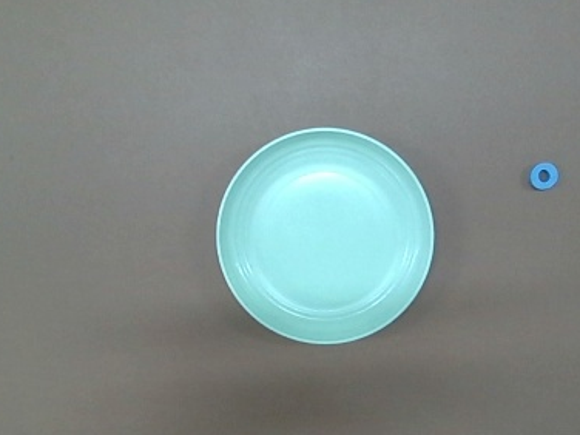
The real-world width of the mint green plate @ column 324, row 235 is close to 197 mm.
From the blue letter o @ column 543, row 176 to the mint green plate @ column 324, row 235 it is 211 mm.
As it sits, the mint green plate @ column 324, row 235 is 22 mm tall.
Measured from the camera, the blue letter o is 554 mm away.
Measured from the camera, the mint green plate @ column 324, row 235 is 563 mm away.
